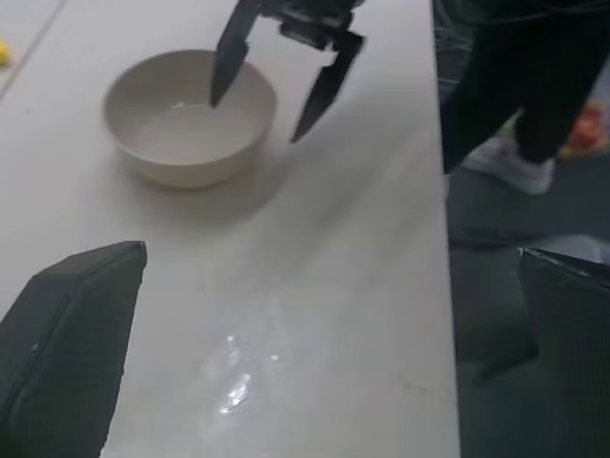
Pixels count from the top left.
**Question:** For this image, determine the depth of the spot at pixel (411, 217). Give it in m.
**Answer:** 0.41

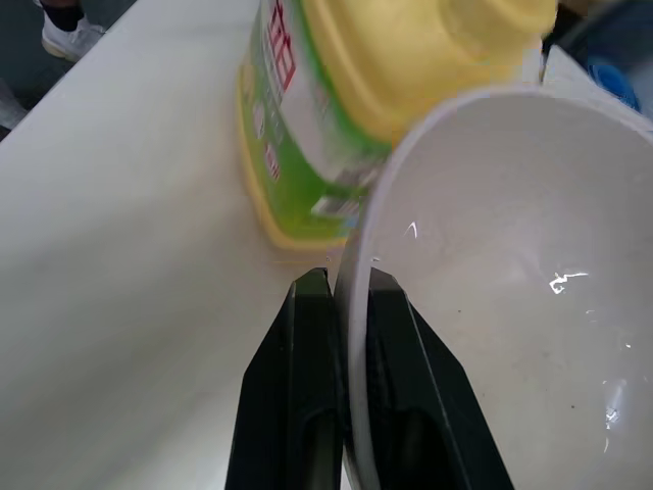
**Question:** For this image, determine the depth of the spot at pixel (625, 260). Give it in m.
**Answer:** 0.14

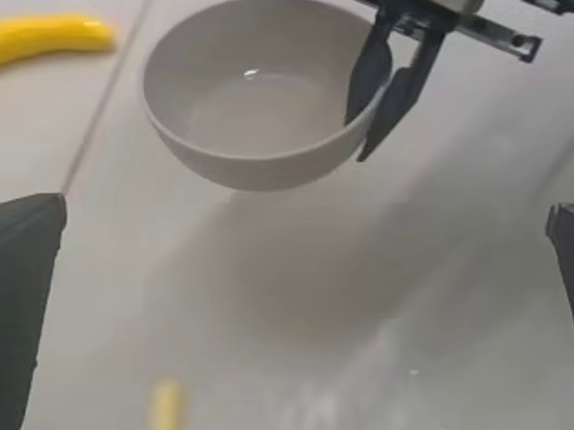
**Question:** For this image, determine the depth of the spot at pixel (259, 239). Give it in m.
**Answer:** 0.44

